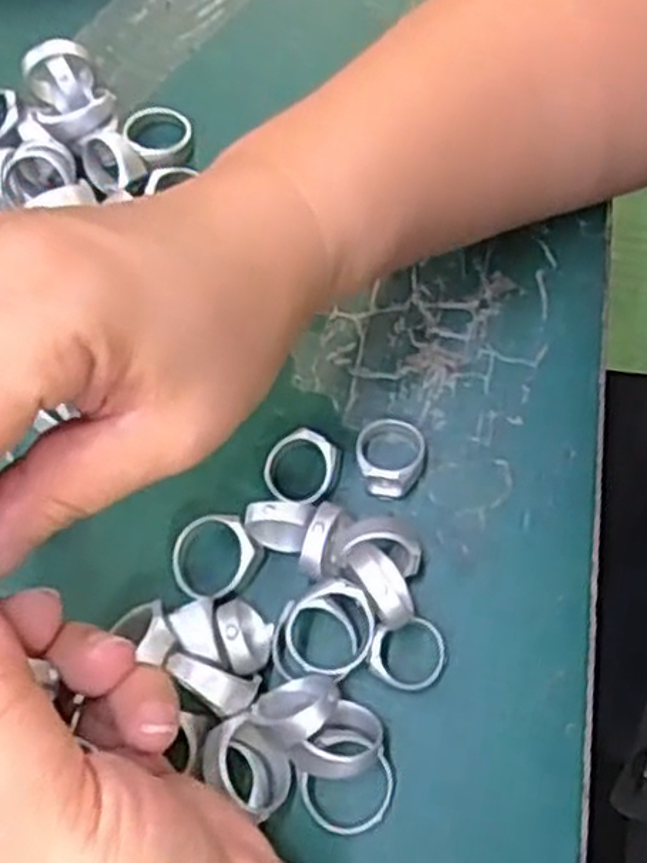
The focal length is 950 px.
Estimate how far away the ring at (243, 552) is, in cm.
28.5
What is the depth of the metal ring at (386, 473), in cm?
29.6
